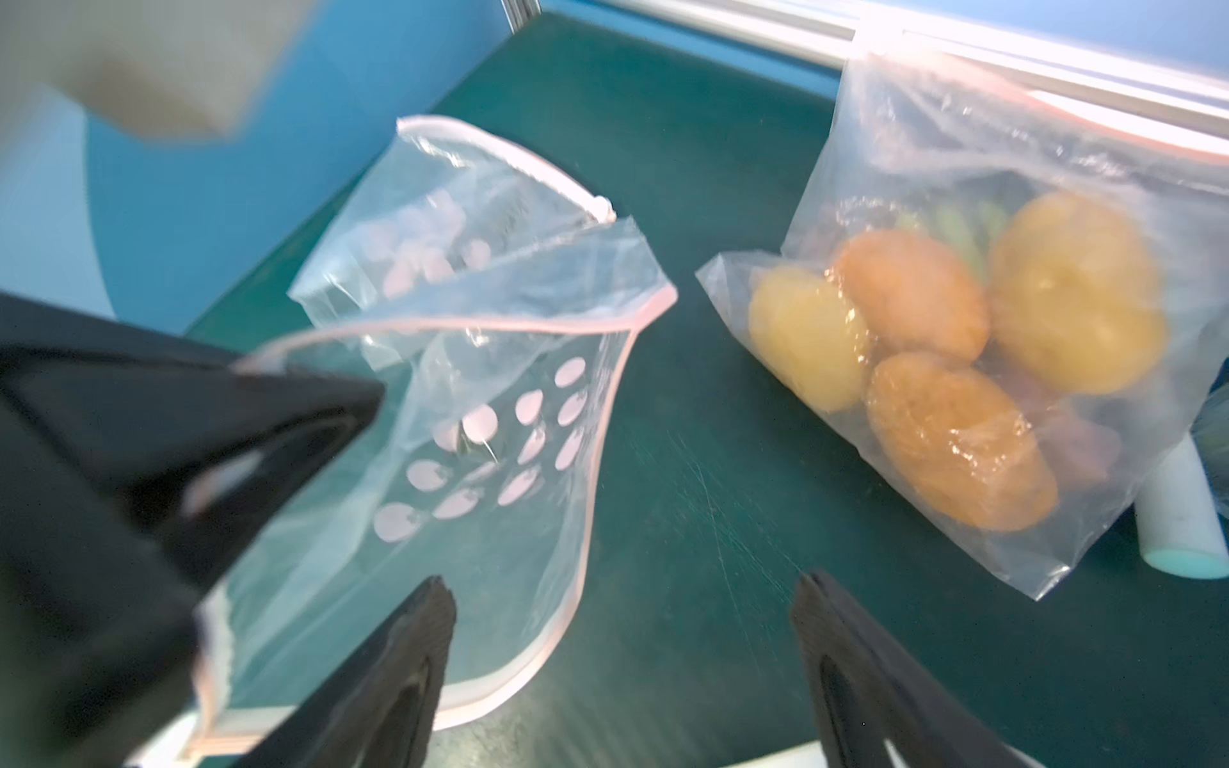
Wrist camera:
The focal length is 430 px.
| the orange potato @ 915,292 width estimate | 2.3 inches |
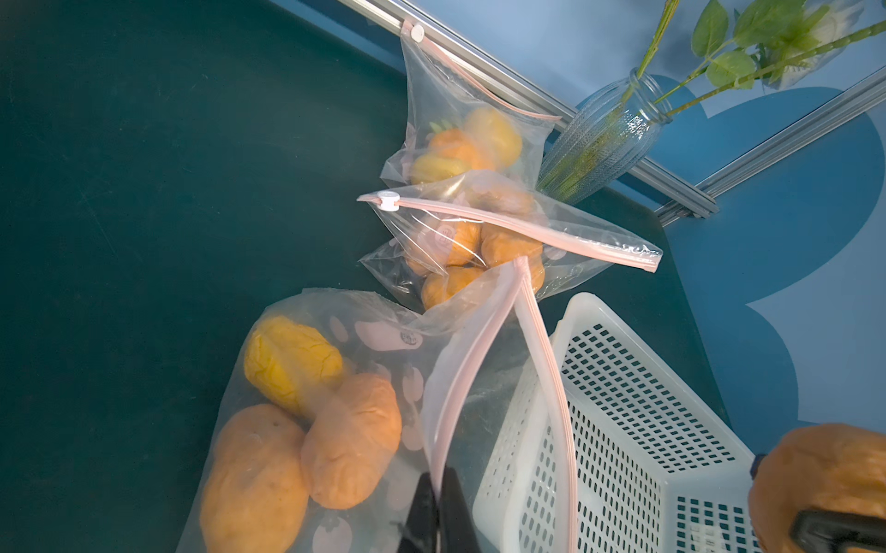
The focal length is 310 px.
| the wrinkled yellow potato @ 290,360 width estimate | 2.4 inches |
